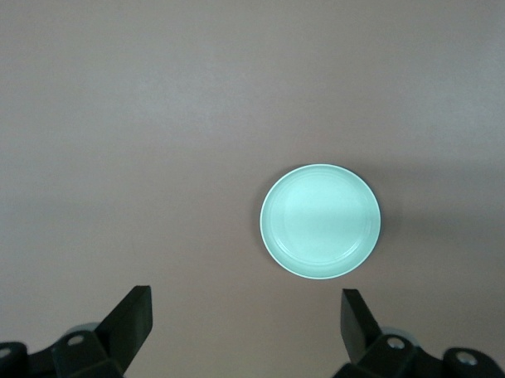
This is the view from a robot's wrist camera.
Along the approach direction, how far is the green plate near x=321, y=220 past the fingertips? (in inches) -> 15.4 inches.
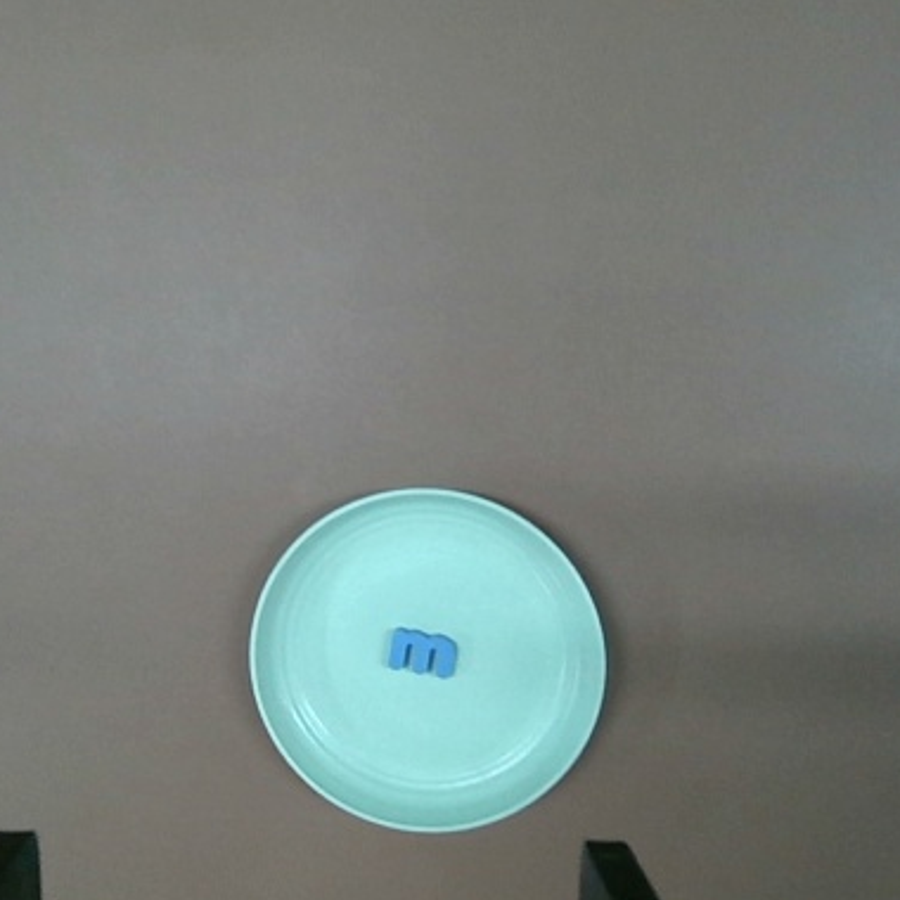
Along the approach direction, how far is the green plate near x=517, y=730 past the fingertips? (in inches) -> 14.3 inches.
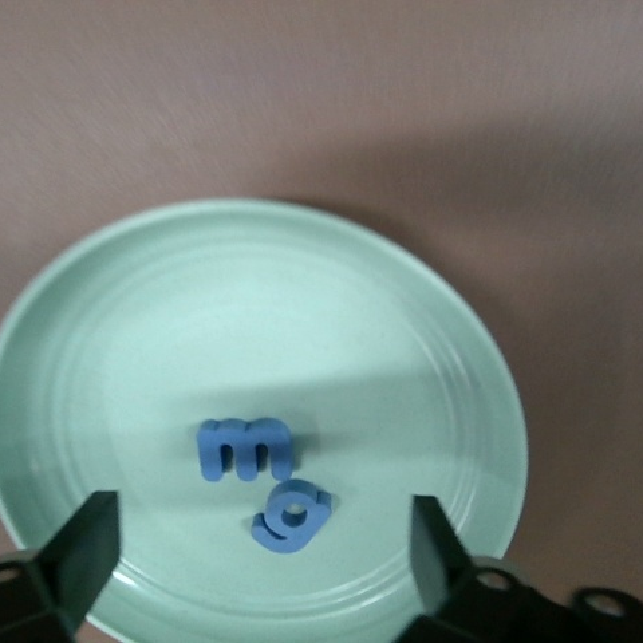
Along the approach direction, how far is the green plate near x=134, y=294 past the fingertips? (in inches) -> 1.3 inches.
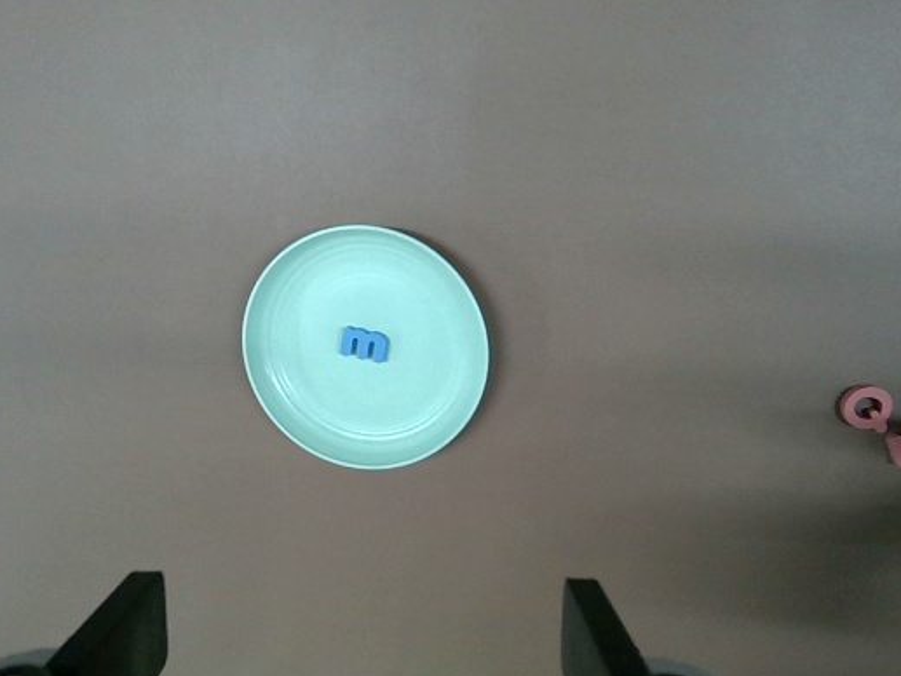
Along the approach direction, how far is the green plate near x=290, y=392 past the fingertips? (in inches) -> 16.1 inches.
